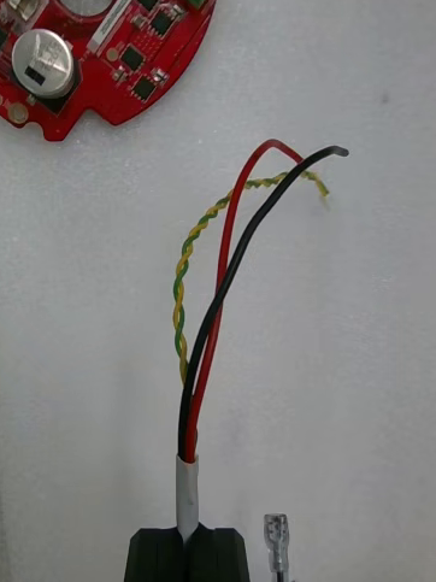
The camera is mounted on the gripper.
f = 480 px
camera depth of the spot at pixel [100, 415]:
0.166 m
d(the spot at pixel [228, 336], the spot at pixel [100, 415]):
0.054 m
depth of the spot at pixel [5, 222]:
0.151 m
